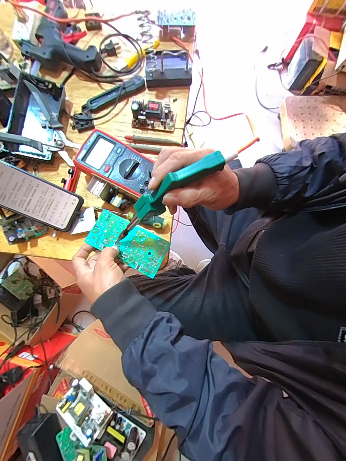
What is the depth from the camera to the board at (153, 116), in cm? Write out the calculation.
Opposite edges: (132, 113), (175, 118)
Actual span across the line of sight: about 10.0 cm
Span in the image = sqrt((175 - 132)^2 + (118 - 113)^2) = 43 px
Focal length: about 180 px
Distance from the camera = focal length * actual span / span in the image = 180 * 10.0 / 43 = 41.9 cm
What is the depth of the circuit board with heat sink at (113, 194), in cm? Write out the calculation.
Opposite edges: (90, 180), (132, 205)
Actual span across the line of sight: about 9.7 cm
Span in the image = sqrt((132 - 90)^2 + (205 - 180)^2) = 49 px
Distance from the camera = focal length * actual span / span in the image = 180 * 9.7 / 49 = 35.6 cm
